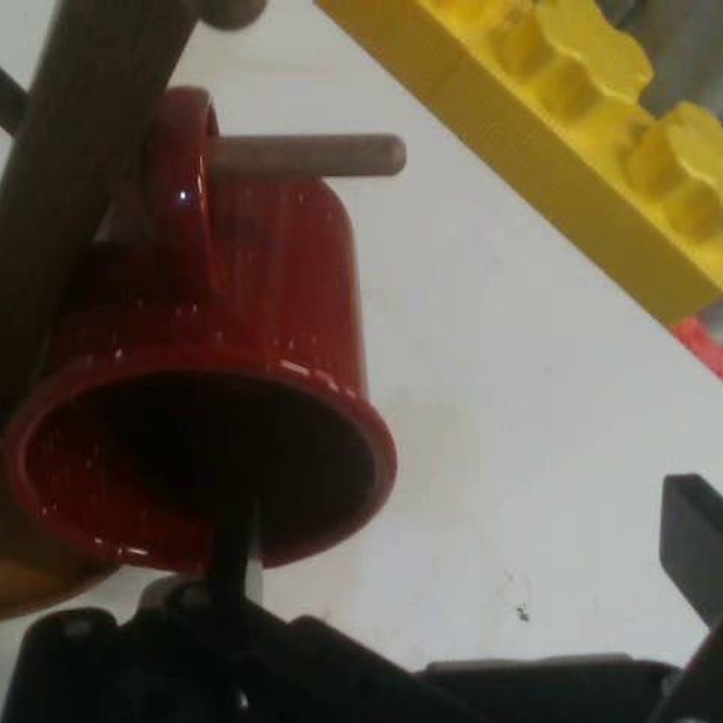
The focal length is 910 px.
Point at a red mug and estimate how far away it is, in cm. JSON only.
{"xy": [202, 390], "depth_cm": 29.1}
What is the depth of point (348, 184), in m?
0.449
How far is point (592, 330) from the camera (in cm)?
48.4
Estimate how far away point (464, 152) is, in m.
0.513
